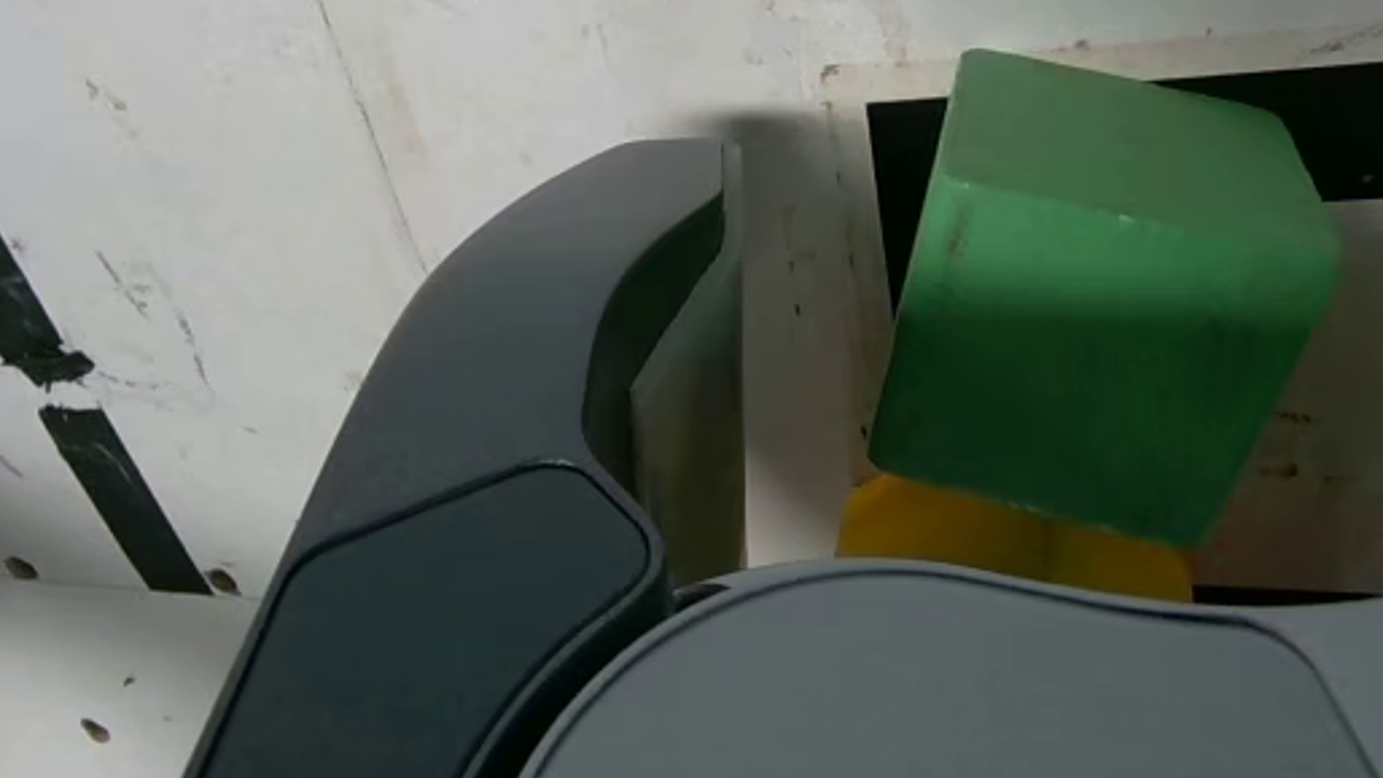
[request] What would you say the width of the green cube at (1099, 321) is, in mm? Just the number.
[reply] 38
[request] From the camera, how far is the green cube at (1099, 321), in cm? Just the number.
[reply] 10.3
